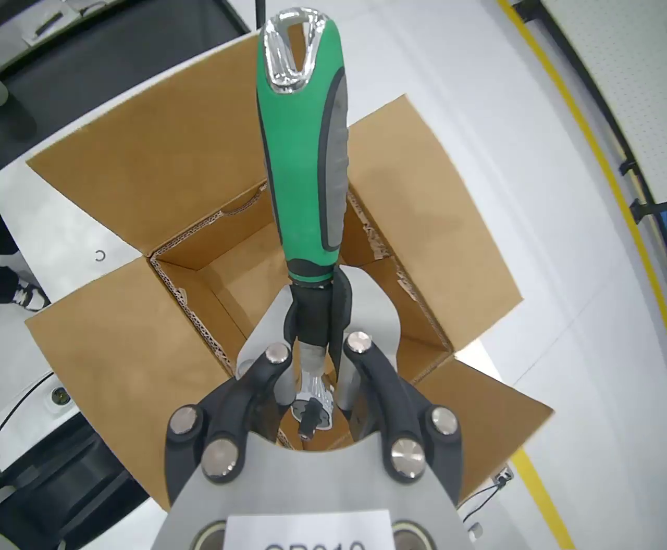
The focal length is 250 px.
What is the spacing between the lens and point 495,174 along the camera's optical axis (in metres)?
1.36

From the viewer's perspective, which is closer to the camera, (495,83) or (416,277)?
(416,277)

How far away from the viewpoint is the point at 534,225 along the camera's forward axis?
54.88 inches

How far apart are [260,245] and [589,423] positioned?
2.22 meters

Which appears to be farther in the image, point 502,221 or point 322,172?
point 502,221

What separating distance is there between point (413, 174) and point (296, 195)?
27.4 cm

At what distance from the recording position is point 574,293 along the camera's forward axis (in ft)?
4.70

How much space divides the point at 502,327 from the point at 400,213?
1.36 metres

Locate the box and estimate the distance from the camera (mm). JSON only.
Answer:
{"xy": [130, 156], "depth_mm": 190}

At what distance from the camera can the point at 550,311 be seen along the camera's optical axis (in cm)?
138.8

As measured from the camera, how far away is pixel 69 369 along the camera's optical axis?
0.728 ft

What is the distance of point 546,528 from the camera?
132.3 centimetres

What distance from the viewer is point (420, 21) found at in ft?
4.31

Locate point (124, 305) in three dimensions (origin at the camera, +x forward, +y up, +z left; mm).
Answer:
(247, -33, 201)

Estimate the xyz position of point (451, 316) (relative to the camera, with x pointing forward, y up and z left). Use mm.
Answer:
(316, -56, -156)

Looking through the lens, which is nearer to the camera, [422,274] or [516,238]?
[422,274]

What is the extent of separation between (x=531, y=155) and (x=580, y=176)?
420mm

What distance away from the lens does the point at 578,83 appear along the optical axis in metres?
1.47

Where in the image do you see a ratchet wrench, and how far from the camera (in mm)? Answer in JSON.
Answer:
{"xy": [306, 171], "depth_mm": 76}
